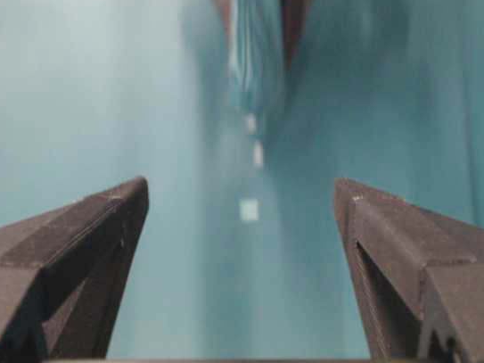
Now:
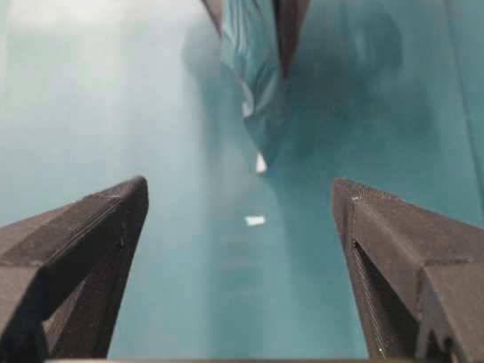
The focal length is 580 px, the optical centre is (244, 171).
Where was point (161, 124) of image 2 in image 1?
[158, 111]
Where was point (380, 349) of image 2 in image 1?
on the gripper
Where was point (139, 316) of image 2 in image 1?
[139, 307]
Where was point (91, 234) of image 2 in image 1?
on the gripper
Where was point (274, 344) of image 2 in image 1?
[270, 336]
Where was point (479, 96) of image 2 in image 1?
[482, 86]
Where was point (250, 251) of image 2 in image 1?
[247, 245]
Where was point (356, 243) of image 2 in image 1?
on the gripper
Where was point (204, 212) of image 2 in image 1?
[202, 205]
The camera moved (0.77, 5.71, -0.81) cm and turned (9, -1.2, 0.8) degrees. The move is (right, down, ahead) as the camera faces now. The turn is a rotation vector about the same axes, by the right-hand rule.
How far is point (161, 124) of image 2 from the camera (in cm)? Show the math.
In image 1: (158, 111)
Lens distortion: small
Without the rotation = (158, 111) rotated by (-9, 1.2, -0.8) degrees = (171, 204)
Shift in y = 204 - 124 = 80 px
Pixels from centre = 204 - 171 = 33 px
Depth = (focal length × move down - pixels from centre × move ahead) / shift = (580 × 5.71 - 33 × (-0.81)) / 80 = (3311.8 - (-26.73)) / 80 = 3338.53 / 80 = 41.7 cm
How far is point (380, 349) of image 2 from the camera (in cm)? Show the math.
In image 1: it moves with the camera, so can't triangulate
Depth ≈ 11.9 cm
